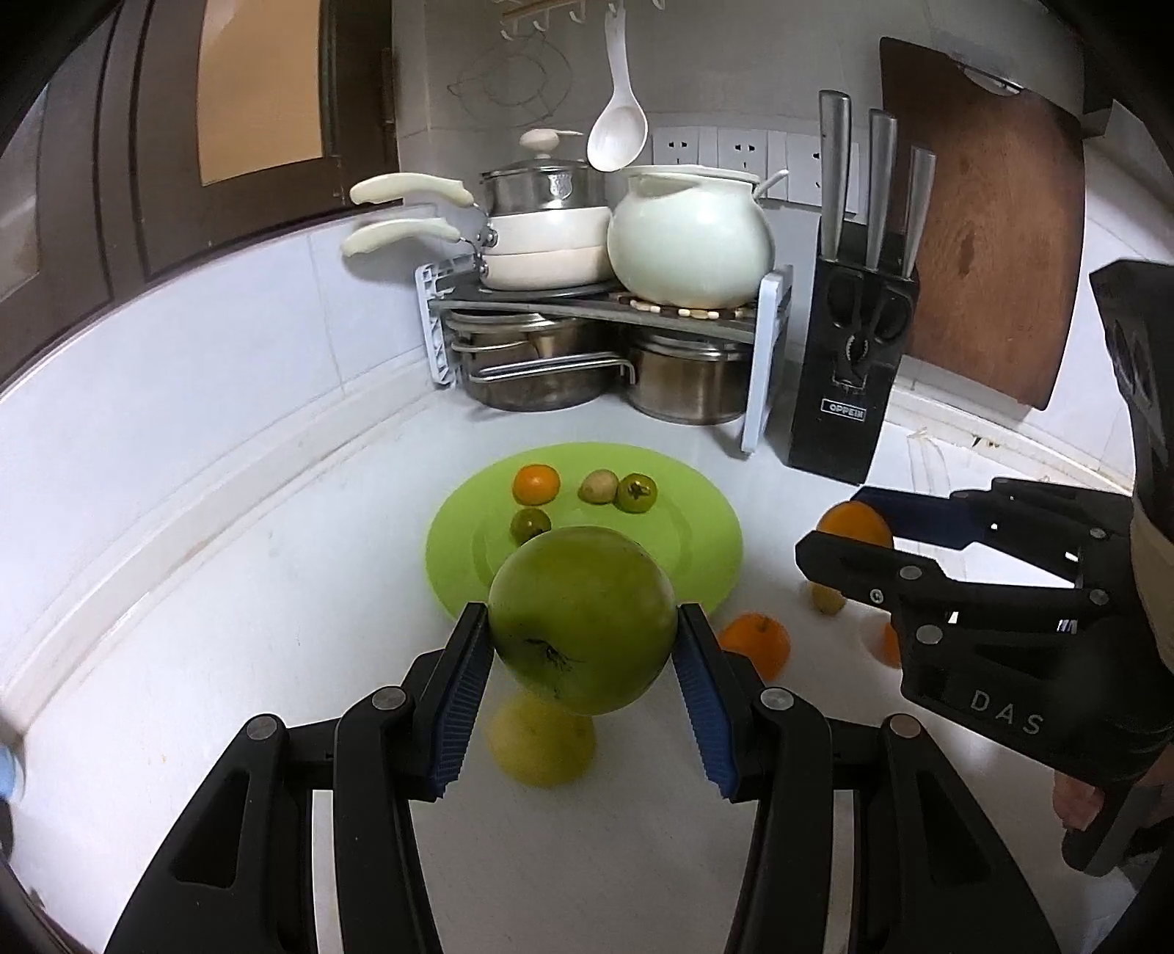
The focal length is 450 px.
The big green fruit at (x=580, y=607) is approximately 4.5 cm in width.
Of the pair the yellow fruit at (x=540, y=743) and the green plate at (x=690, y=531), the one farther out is the green plate.
